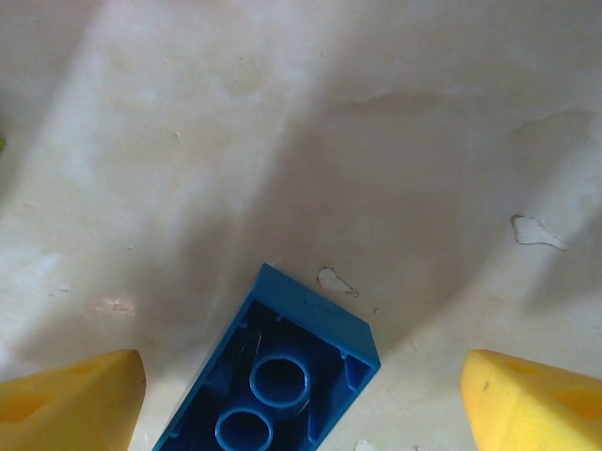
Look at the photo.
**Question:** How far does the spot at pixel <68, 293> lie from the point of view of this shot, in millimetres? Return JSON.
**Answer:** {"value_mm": 101}

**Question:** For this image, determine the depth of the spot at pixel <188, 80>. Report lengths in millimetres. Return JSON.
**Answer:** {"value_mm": 88}

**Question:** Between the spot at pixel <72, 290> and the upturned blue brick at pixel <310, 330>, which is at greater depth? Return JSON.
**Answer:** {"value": "spot at pixel <72, 290>"}

